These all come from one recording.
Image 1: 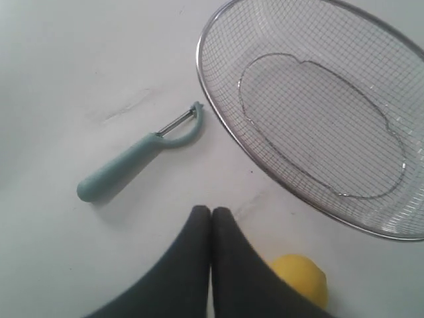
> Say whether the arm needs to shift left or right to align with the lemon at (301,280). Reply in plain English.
Easy: right.
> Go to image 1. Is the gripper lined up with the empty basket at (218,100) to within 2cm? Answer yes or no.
Yes.
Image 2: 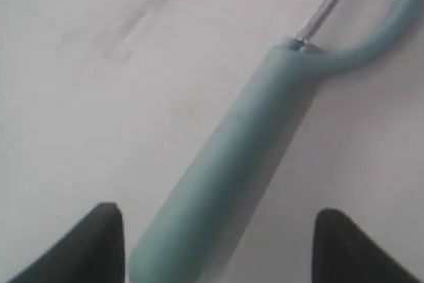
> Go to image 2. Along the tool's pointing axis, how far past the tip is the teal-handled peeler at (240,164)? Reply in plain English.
5cm more.
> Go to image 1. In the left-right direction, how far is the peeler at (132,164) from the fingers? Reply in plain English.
My estimate is 8cm to the left.
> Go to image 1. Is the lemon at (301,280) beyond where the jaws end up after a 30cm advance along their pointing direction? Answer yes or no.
No.
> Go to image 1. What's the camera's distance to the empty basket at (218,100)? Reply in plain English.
34cm, roughly.
